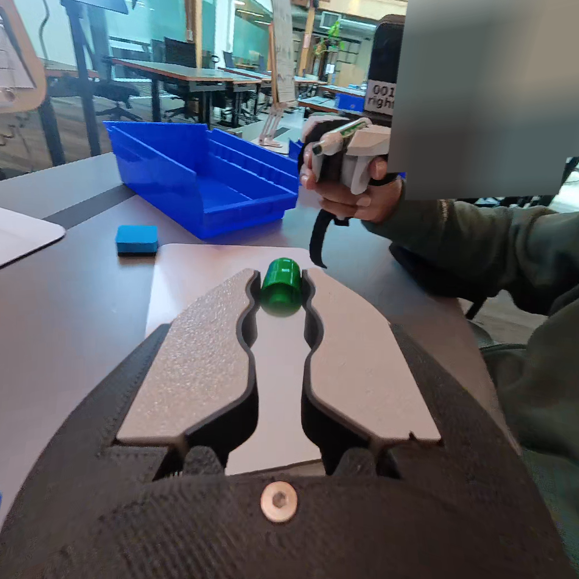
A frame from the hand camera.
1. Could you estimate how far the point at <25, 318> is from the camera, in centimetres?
around 28.1 centimetres
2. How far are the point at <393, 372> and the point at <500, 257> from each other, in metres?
around 0.419 metres
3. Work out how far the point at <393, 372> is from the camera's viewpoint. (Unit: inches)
around 3.1 inches
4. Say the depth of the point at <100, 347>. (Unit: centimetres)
around 27.2 centimetres
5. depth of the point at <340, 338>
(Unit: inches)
around 3.5 inches
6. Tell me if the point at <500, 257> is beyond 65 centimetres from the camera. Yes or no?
no
